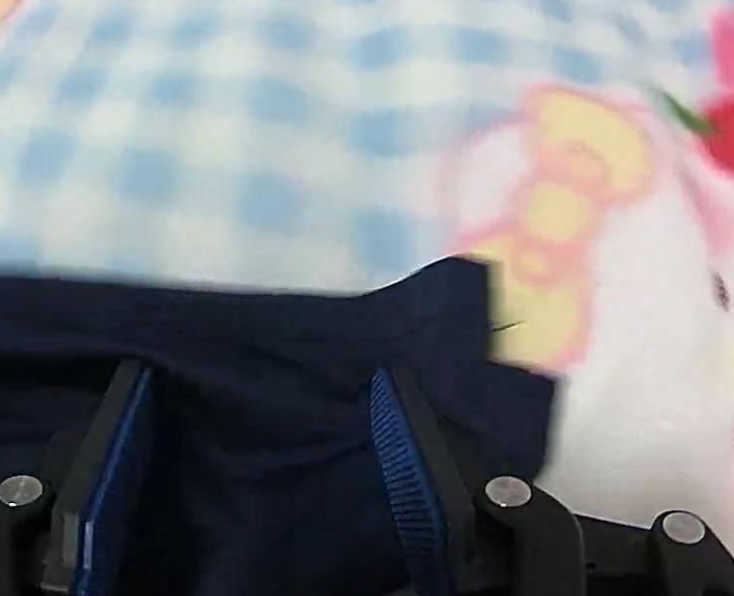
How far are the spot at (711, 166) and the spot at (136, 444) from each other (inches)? 6.3 in.
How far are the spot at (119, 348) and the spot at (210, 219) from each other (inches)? 1.4 in.
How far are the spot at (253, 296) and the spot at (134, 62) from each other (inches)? 3.2 in.
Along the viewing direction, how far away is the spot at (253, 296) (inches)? 4.9 in.
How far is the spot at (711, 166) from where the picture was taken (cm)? 15.1 cm.
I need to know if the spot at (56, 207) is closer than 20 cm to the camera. Yep.
